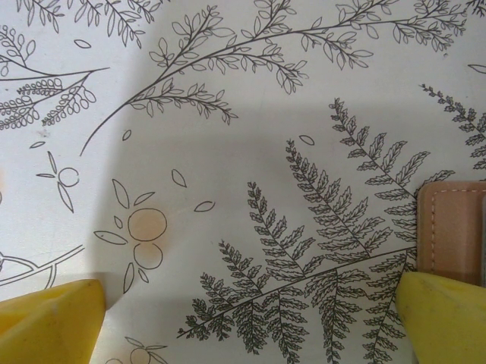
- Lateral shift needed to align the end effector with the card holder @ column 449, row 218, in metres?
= right: 0.060
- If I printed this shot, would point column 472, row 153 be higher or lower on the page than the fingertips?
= higher
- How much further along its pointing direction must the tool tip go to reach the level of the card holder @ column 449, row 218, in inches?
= 0.2
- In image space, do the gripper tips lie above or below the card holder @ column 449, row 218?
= below
